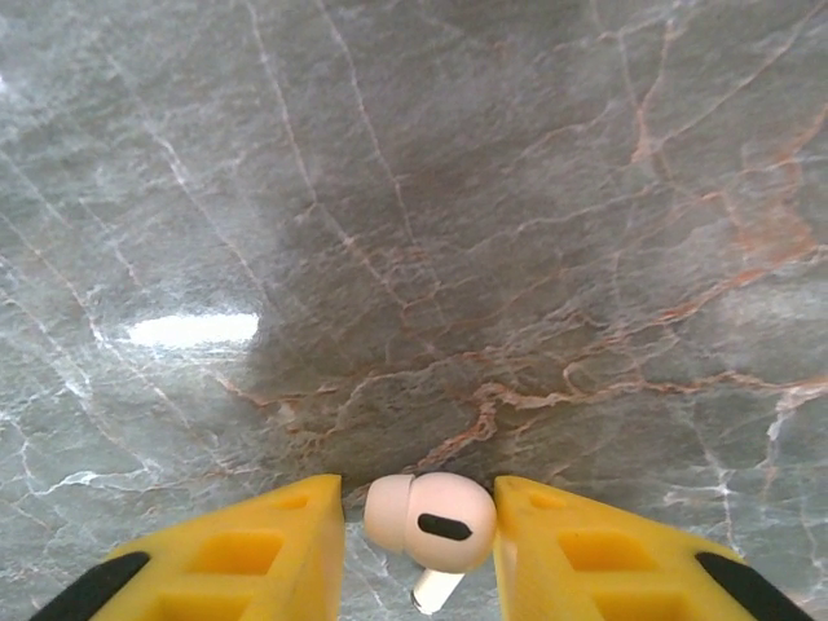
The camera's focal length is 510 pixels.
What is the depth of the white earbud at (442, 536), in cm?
8.1
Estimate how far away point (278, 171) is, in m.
0.066
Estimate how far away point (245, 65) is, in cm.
6.1
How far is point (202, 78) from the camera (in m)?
0.062
